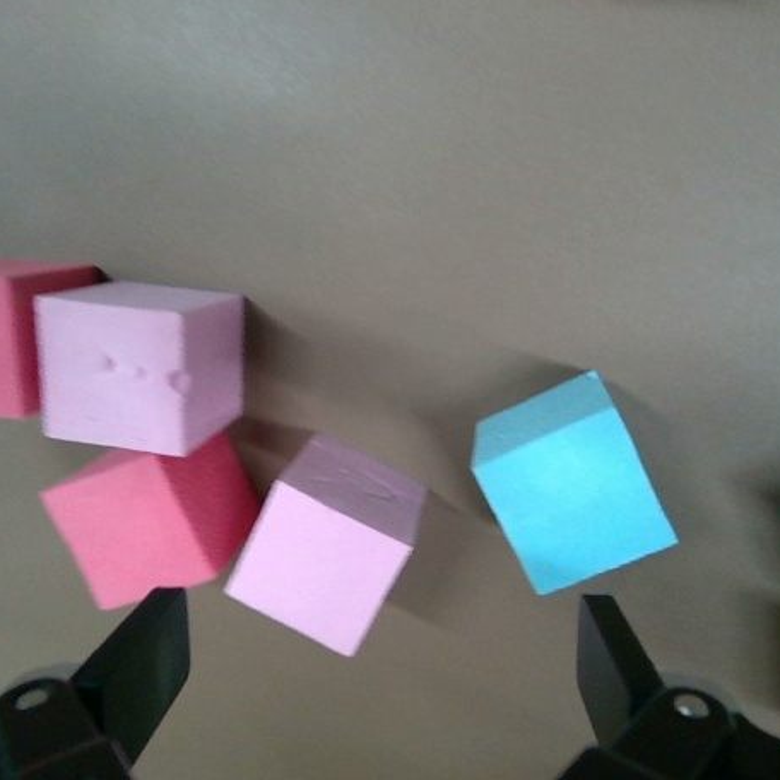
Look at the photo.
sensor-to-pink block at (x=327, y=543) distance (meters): 0.268
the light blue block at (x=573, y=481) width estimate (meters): 0.059
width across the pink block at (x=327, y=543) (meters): 0.061
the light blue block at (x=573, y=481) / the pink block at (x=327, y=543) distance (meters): 0.101
